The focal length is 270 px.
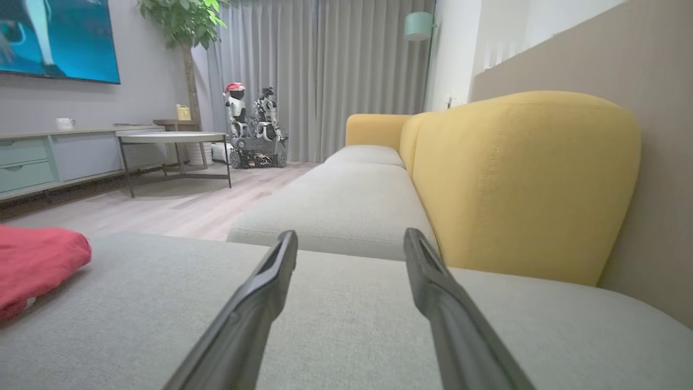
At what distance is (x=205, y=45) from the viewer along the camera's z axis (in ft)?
9.370

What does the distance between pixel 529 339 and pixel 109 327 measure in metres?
0.468

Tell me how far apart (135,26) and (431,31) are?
3.000m

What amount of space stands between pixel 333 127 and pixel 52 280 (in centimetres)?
361.1

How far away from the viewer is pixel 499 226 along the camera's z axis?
0.534 metres

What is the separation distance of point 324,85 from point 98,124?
2454 mm

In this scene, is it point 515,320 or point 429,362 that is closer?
point 429,362

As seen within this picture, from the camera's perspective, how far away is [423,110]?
345.8 centimetres

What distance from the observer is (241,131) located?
11.562ft

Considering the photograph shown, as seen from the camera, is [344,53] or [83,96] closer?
[83,96]

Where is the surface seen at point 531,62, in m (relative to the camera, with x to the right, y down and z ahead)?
(0.668, -0.558, 0.941)

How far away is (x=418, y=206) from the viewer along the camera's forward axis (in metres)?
0.876

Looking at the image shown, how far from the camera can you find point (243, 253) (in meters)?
0.474

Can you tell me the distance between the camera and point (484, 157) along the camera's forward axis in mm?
524

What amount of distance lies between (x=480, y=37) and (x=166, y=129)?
9.234 feet

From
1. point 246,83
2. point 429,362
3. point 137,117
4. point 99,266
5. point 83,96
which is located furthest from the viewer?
point 246,83

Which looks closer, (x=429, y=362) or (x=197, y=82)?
(x=429, y=362)

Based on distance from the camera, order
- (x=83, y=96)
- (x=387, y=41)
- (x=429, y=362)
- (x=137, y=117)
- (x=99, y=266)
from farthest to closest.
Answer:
(x=387, y=41) → (x=137, y=117) → (x=83, y=96) → (x=99, y=266) → (x=429, y=362)

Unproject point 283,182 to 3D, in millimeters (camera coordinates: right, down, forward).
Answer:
(-625, -340, 2640)

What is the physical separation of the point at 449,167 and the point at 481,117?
15.5 centimetres

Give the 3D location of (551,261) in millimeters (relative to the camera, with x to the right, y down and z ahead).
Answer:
(419, 93, 537)

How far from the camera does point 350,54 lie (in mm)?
3379

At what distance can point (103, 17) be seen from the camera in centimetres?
210.8
